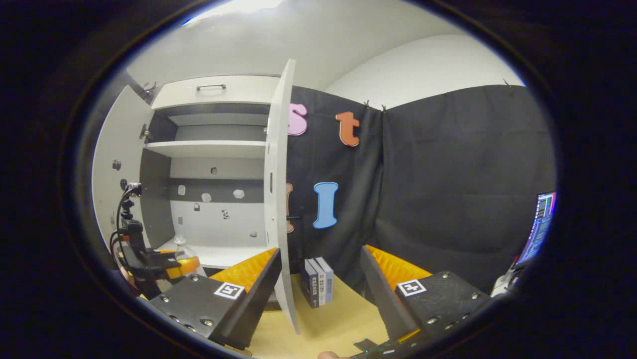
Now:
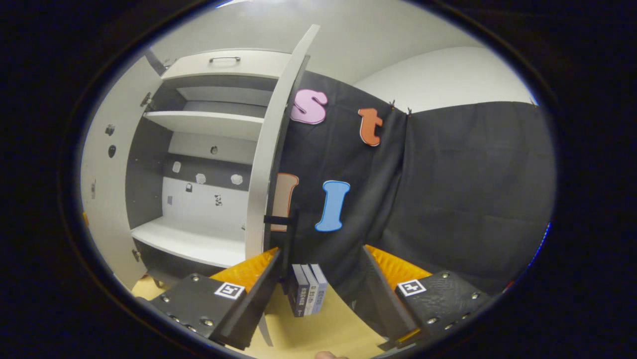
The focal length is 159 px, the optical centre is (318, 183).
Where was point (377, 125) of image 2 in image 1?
[355, 127]
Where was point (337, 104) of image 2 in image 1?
[316, 113]
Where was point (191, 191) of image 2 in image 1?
[199, 209]
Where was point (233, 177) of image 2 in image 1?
[235, 192]
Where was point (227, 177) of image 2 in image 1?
[230, 193]
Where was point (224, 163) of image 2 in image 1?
[225, 181]
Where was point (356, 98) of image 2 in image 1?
[333, 105]
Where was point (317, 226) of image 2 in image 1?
[315, 224]
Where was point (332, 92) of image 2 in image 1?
[310, 102]
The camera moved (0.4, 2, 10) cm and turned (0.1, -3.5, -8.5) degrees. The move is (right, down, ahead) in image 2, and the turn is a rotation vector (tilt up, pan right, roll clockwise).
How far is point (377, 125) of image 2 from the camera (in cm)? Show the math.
Same point in image 1: (355, 127)
Lens distortion: too large to triangulate
Depth ≈ 88.0 cm
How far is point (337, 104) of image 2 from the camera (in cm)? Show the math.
Same point in image 1: (316, 113)
Lens distortion: too large to triangulate
Depth ≈ 79.4 cm
